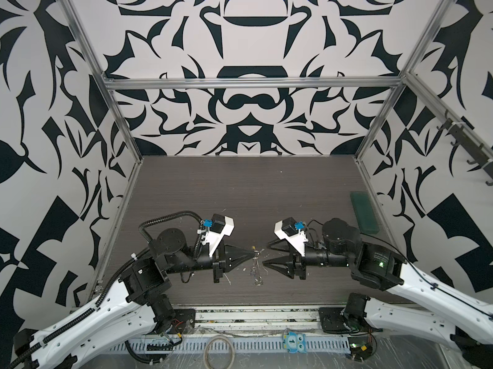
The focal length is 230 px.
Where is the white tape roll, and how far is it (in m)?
(218, 336), 0.724 m
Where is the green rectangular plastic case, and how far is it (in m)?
(367, 220), 0.976 m
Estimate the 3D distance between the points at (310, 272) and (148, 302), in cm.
55.1
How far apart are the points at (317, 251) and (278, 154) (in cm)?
80.2
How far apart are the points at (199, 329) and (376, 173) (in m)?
1.024
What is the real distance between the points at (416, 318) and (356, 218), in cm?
48.7
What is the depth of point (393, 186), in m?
1.018
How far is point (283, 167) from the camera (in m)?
1.261
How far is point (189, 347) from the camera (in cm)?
71.3
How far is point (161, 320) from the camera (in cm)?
64.0
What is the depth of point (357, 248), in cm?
47.7
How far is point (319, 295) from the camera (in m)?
0.814
